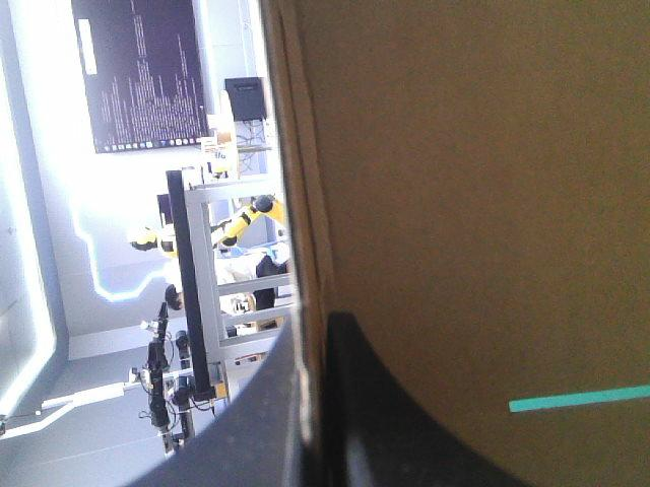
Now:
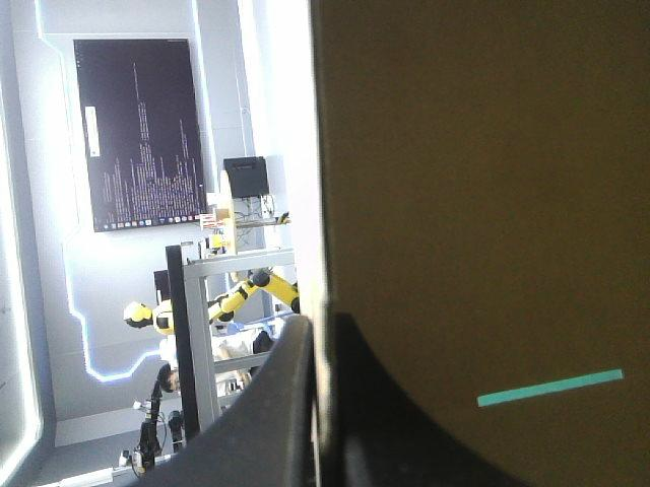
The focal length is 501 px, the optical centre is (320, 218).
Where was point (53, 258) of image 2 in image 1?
[55, 179]
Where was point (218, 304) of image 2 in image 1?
[222, 229]
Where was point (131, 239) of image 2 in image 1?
[133, 161]
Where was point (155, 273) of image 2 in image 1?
[158, 196]
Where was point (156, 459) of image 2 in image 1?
[164, 375]
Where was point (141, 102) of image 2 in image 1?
[137, 16]
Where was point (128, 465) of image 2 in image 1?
[137, 381]
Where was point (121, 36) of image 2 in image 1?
out of view
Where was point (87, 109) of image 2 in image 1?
[81, 21]
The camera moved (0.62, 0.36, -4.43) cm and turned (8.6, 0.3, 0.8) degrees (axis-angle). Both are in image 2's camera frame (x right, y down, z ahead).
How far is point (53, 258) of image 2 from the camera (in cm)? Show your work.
In image 1: (55, 179)
Lens distortion: small
Without the rotation = (55, 179) rotated by (-8.6, -0.3, -0.8) degrees = (52, 258)
Disparity in x = 52 - 53 = -1 px, too small to triangulate
Estimated depth ≈ 454.6 cm
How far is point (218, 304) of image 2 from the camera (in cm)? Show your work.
In image 1: (222, 229)
Lens distortion: small
Without the rotation = (222, 229) rotated by (-8.6, -0.3, -0.8) degrees = (218, 307)
Disparity in y = 307 - 304 = 3 px, too small to triangulate
Estimated depth ≈ 279.4 cm
